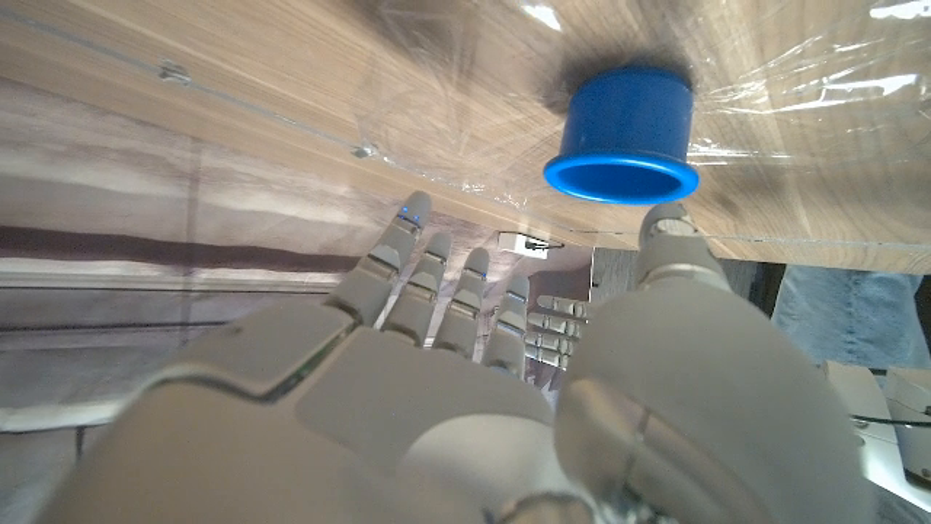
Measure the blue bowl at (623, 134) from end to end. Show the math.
Physical span ≈ 7.4 cm
Opposite edges: (621, 67), (621, 204)
Apparent span = 204 − 67 = 137 px
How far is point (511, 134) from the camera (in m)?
0.266
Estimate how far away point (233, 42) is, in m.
0.208
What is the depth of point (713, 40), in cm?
13.6
